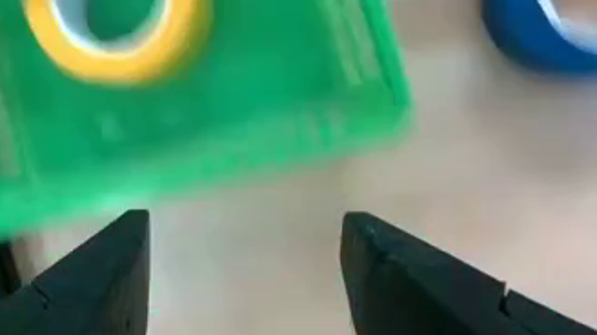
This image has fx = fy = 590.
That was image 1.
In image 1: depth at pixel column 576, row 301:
21.3 cm.
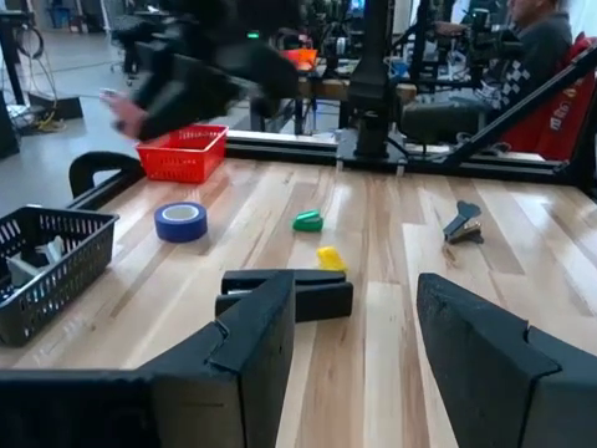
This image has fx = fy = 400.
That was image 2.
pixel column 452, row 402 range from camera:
8.3 cm.
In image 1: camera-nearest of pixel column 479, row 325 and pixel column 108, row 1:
Pixel column 479, row 325.
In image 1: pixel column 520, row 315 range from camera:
7.4 cm.
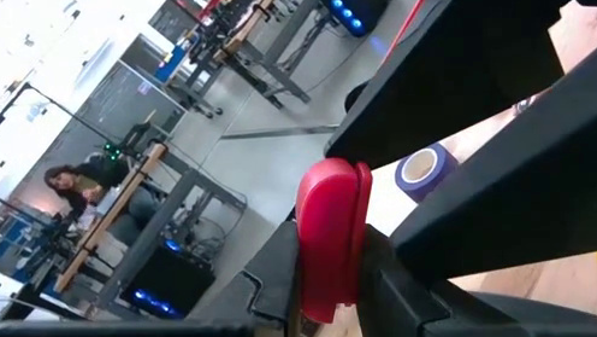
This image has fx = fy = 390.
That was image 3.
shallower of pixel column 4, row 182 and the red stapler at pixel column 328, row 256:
The red stapler at pixel column 328, row 256.
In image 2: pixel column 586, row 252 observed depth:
48.0 cm.
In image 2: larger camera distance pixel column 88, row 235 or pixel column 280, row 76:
Pixel column 88, row 235.
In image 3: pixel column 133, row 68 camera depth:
396.9 cm.
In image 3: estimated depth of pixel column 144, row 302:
272.5 cm.
